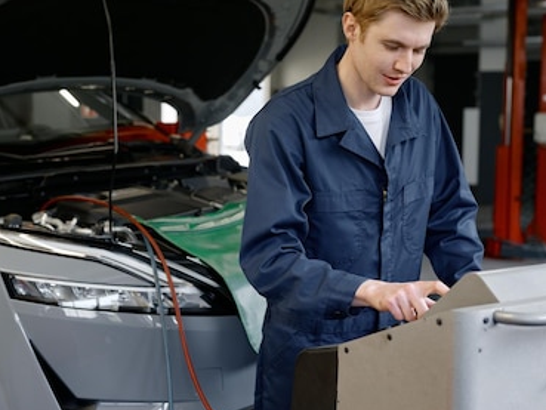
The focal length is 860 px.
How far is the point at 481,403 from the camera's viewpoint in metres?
1.31

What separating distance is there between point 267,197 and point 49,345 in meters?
0.74

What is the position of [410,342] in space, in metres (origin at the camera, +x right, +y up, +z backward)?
(0.22, -0.22, -1.37)

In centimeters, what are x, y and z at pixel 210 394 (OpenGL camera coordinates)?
(-16, -50, -227)

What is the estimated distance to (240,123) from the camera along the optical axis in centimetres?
779

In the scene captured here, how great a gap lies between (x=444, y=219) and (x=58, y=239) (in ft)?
3.28

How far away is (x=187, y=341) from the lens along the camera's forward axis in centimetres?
225

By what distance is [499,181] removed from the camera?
26.7 ft

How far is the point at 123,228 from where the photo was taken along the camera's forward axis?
101 inches

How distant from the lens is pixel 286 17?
341 cm

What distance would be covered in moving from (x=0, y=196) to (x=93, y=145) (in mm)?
675

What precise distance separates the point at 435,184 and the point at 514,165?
629 cm

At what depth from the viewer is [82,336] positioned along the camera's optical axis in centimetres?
213

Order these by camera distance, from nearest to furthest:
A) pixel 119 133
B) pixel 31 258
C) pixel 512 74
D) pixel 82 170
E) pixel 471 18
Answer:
pixel 31 258, pixel 82 170, pixel 119 133, pixel 512 74, pixel 471 18

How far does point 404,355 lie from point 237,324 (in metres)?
1.02

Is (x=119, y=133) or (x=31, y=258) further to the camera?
(x=119, y=133)

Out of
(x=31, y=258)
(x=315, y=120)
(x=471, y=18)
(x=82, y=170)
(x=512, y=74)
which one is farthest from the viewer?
(x=471, y=18)

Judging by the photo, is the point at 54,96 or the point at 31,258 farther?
the point at 54,96

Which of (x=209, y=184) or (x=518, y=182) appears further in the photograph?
(x=518, y=182)

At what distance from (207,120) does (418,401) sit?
2.61 m

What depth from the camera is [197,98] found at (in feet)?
12.2

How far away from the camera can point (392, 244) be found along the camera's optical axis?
1.86 m

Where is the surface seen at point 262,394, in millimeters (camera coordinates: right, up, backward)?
(-23, -420, -1903)
